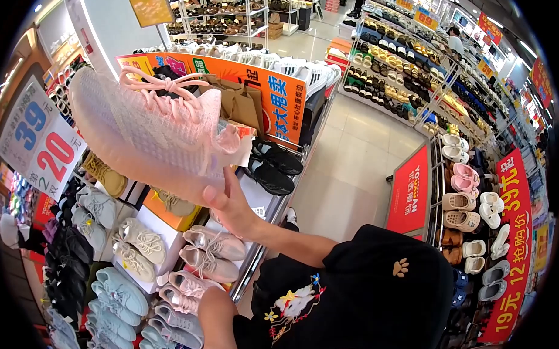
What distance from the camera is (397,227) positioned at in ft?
3.901

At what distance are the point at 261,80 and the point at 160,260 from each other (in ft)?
2.324

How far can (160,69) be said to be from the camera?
625 millimetres

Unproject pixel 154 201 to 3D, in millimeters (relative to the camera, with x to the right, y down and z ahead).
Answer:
(-463, 104, 576)

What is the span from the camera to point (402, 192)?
140.7 cm

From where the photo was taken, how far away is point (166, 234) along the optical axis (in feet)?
1.850

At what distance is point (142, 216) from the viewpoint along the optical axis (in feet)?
1.953

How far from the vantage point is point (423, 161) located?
1.183m

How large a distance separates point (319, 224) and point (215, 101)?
1.437m

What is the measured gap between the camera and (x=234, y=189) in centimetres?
25.5

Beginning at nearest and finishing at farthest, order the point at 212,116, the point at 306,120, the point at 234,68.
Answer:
the point at 212,116 → the point at 234,68 → the point at 306,120

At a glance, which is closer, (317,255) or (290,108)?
(317,255)

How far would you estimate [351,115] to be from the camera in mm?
2165

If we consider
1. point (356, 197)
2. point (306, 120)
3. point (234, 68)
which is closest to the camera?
point (234, 68)

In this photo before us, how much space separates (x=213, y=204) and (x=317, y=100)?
0.608 meters

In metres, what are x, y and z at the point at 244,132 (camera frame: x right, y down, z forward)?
(-0.044, -0.053, 0.227)

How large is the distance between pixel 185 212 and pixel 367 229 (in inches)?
22.17

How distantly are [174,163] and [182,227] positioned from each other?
572mm

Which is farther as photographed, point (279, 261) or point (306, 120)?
point (306, 120)

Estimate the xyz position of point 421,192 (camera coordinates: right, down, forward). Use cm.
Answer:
(102.7, 13.6, 106.6)

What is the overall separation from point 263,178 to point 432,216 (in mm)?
1065

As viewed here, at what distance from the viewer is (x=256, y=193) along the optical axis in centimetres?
77.4

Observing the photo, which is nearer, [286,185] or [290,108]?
[290,108]
